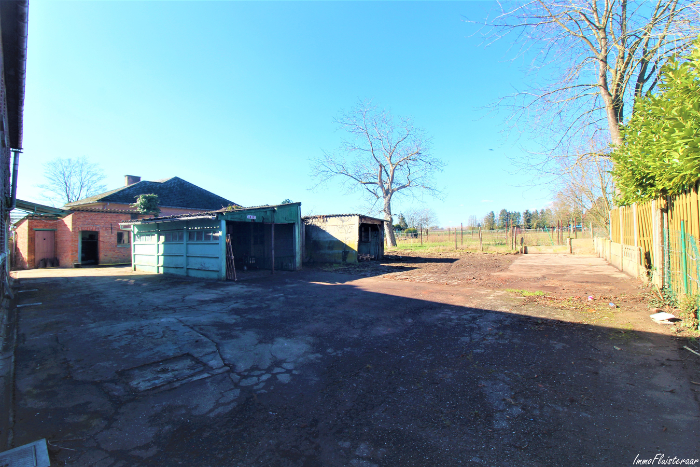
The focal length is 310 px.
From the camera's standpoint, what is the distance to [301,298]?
810cm

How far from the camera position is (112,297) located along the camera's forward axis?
8.53 metres

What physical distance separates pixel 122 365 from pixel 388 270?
11235 millimetres

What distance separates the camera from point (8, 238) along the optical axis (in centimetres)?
1236

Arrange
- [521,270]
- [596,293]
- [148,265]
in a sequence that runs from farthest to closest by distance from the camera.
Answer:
[148,265] → [521,270] → [596,293]

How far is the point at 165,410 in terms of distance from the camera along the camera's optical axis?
2900 millimetres

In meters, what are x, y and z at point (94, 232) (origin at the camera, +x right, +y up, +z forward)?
(-15.18, 0.05, 18.30)

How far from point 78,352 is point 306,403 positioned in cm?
375

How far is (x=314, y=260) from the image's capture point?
57.9 feet

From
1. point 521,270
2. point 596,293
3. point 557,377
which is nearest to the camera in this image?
point 557,377

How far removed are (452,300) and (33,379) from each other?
7.29 m

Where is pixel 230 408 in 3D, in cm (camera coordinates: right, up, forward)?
(-113, -166, 292)

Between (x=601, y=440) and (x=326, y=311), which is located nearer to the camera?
(x=601, y=440)

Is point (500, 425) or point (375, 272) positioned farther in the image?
point (375, 272)

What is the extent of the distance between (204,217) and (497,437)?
431 inches

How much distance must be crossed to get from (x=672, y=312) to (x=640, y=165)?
271cm

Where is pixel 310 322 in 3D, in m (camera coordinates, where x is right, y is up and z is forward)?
(-0.74, -1.69, 5.86)

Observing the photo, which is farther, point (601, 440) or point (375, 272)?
point (375, 272)

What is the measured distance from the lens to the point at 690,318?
471 centimetres

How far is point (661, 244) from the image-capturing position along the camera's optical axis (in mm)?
6621

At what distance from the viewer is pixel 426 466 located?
6.97 ft

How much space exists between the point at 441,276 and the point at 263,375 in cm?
935

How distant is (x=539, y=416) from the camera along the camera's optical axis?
105 inches
